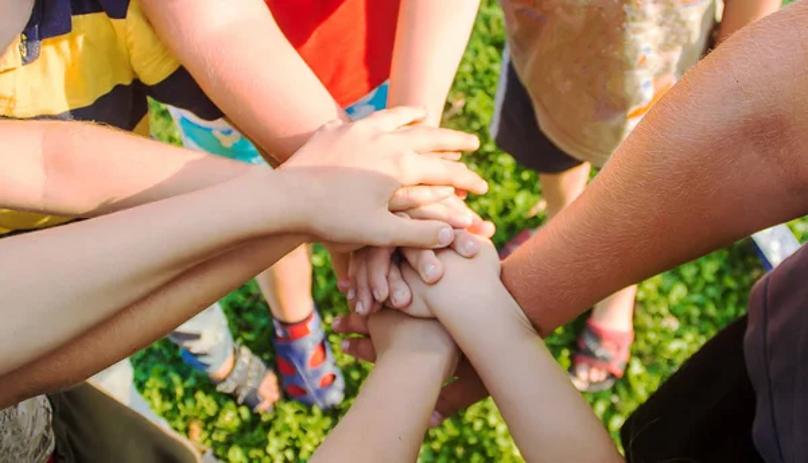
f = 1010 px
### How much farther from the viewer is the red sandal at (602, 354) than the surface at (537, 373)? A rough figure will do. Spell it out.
Forty-six centimetres.

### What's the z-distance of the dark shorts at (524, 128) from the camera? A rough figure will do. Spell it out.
One hundred forty-three centimetres.

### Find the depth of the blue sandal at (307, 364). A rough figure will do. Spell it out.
One hundred sixty centimetres.

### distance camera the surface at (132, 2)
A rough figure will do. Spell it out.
One hundred ten centimetres.

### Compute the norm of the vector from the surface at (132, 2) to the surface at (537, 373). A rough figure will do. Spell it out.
Sixty-one centimetres.

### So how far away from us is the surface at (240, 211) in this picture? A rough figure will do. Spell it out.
One hundred seven centimetres.

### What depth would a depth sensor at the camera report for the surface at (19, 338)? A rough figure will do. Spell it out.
Ninety-nine centimetres.

